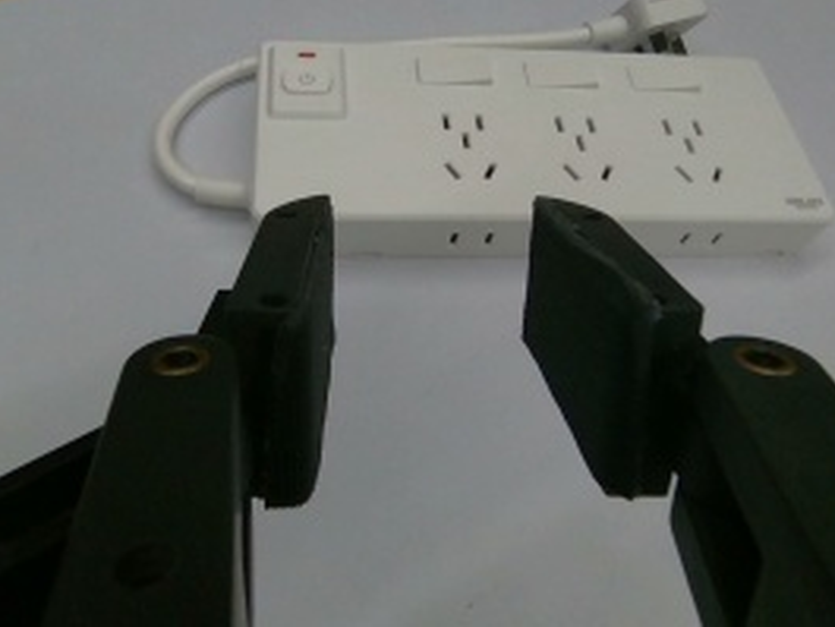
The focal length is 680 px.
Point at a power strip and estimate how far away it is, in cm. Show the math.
Pixel: (426, 130)
Edges: (261, 146), (806, 159)
Apparent span = sqrt((806 - 261)**2 + (159 - 146)**2) = 545 px
True span ~ 20.8 cm
Depth = focal length * true span / apparent span = 680 * 20.8 / 545 = 26.0 cm
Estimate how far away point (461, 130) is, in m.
0.255
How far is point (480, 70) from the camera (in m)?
0.271
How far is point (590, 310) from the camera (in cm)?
9.0
